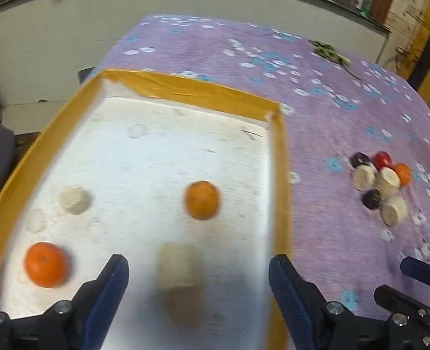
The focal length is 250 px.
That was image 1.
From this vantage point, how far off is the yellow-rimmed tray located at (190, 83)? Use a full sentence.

The estimated depth of the yellow-rimmed tray located at (190, 83) from the camera is 0.276 meters.

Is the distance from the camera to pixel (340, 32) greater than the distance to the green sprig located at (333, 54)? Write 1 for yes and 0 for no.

1

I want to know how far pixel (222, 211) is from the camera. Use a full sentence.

The estimated depth of pixel (222, 211) from the camera is 0.219 meters.

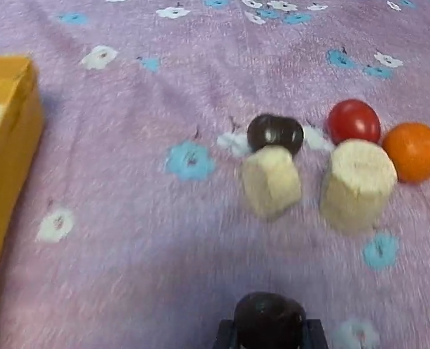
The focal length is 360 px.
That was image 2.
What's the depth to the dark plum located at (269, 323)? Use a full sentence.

Measured from the camera, the dark plum located at (269, 323) is 0.102 meters away.

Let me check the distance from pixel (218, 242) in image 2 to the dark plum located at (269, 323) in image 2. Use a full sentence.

The straight-line distance between pixel (218, 242) in image 2 and the dark plum located at (269, 323) in image 2 is 0.054 meters.

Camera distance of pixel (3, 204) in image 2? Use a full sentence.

The camera sees pixel (3, 204) in image 2 at a depth of 0.138 meters.

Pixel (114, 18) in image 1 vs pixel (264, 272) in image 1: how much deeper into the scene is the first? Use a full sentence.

The difference in camera distance, pixel (114, 18) in image 1 minus pixel (264, 272) in image 1, is 0.844 meters.

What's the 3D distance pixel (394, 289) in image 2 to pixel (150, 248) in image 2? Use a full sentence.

The estimated distance from pixel (150, 248) in image 2 to pixel (394, 289) in image 2 is 0.111 meters.

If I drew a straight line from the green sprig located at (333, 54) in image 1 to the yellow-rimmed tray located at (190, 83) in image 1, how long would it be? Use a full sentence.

Measured in 3D, the distance from the green sprig located at (333, 54) in image 1 to the yellow-rimmed tray located at (190, 83) in image 1 is 0.468 meters.

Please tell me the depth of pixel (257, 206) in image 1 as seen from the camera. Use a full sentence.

The depth of pixel (257, 206) in image 1 is 0.229 meters.

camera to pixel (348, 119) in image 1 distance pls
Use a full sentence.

Pixel (348, 119) in image 1 is at a depth of 0.358 meters.

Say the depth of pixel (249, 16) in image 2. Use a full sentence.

The distance between the camera and pixel (249, 16) in image 2 comes out to 0.278 meters.

